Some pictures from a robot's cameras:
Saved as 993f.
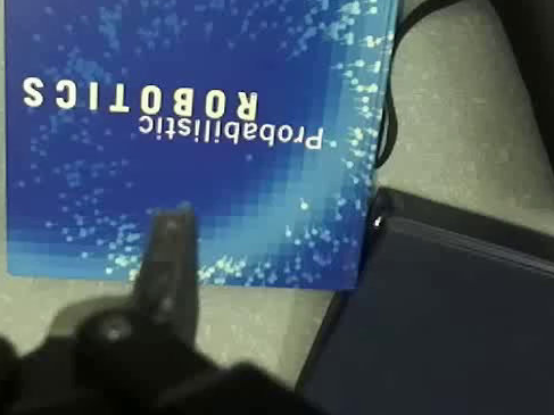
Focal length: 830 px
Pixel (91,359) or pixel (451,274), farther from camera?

pixel (451,274)

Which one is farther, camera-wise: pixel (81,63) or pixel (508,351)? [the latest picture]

pixel (508,351)

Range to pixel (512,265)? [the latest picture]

19.5 inches

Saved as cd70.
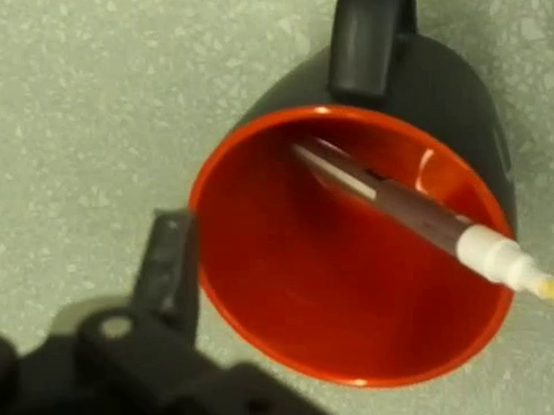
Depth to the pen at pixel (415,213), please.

8.6 inches

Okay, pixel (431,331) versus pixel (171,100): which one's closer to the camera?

pixel (431,331)

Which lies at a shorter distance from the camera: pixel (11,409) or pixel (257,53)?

pixel (11,409)

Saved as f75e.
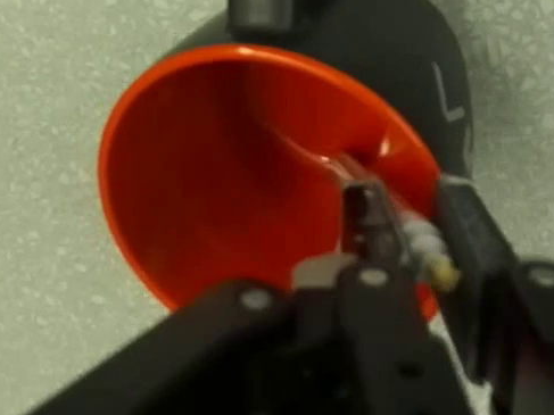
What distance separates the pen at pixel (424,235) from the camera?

6.2 inches

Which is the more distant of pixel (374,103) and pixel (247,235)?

pixel (247,235)

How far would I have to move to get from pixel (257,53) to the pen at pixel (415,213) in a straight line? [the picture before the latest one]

4.1 inches

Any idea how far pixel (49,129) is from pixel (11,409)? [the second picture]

9.8 inches

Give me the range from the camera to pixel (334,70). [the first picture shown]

17.7 inches

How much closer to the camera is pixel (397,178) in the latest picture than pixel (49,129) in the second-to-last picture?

6.3 inches

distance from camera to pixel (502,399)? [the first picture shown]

21.6 inches

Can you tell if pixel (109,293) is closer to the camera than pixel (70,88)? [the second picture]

nope

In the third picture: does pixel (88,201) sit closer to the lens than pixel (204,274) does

nope

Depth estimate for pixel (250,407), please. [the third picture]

4.8 inches

